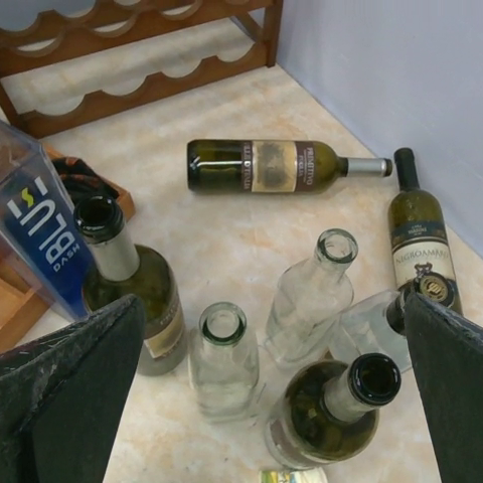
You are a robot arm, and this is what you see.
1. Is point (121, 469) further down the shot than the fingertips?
Yes.
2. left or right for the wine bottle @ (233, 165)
Left for the wine bottle @ (233, 165).
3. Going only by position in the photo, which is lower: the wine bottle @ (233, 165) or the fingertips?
The fingertips are lower in the photo.
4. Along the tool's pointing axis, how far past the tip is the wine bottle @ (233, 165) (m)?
It's 0.370 m.
